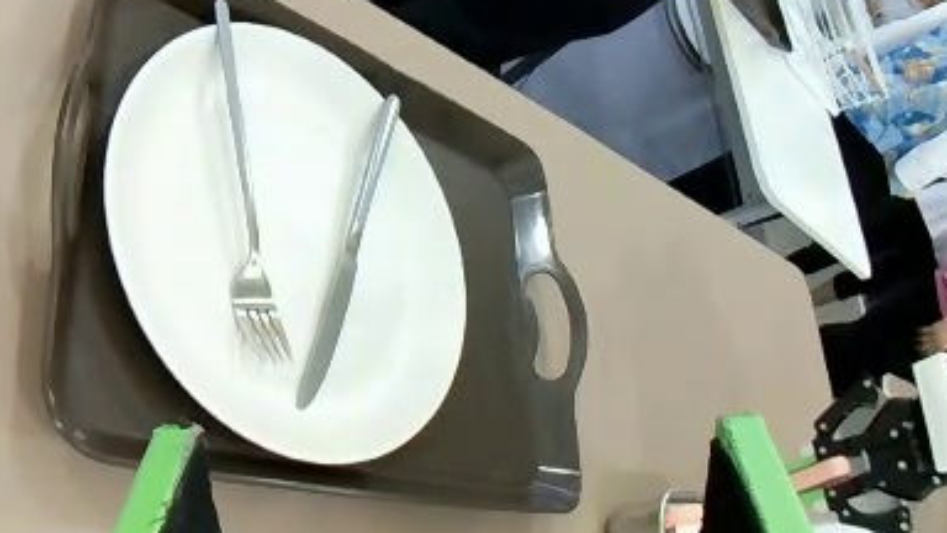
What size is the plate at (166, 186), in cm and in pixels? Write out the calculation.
Real size ≈ 25.3 cm
Edges: (192, 30), (375, 456)
Apparent size = √((375 - 192)² + (456 - 30)²) = 464 px
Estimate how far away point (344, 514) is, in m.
0.465
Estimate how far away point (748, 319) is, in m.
1.014
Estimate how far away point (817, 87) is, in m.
1.778
